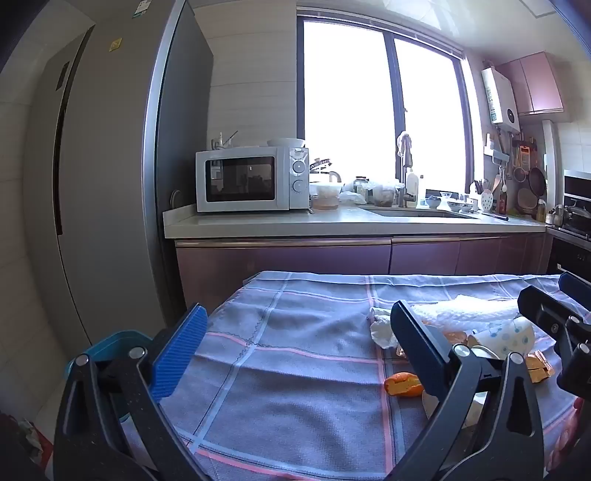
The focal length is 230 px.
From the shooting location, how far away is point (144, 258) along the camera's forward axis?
573 mm

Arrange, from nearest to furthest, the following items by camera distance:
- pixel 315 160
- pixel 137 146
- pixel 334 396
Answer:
pixel 334 396 < pixel 137 146 < pixel 315 160

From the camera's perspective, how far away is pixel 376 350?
0.258m

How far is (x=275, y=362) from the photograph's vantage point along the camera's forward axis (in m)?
0.239

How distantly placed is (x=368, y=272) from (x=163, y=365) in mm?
736

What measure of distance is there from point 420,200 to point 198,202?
123.5cm

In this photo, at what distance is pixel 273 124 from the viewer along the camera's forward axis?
1.129m

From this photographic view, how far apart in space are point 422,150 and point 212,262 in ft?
4.976

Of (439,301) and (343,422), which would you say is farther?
(439,301)

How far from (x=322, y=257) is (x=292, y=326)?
16.16 inches

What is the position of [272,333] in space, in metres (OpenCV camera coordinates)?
(-0.035, 0.131, 0.297)

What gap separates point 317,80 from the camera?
1190 mm

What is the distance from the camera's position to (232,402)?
0.580 feet

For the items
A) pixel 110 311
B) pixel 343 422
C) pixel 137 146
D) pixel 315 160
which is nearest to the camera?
pixel 343 422

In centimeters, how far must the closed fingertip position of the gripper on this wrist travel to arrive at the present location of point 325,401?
14.0

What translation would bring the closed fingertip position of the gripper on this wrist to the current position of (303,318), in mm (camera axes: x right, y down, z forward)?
(8, 85, 200)

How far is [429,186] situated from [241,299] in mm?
1558

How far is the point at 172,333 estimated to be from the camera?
7.7cm

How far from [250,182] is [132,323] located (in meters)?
0.701

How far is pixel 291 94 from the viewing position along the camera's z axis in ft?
3.598

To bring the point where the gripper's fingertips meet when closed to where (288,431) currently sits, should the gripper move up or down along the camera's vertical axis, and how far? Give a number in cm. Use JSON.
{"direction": "down", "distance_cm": 13.6}

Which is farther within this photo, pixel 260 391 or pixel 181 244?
pixel 181 244

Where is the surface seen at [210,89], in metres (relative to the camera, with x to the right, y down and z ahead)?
(-0.498, -0.855, 1.031)

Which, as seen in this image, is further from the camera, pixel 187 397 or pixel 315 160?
pixel 315 160

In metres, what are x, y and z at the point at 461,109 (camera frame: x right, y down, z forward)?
(1.362, -1.079, 1.290)

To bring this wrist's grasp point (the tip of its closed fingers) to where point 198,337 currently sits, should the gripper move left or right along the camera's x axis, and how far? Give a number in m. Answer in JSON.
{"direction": "left", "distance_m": 0.047}

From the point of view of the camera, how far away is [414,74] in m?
1.205
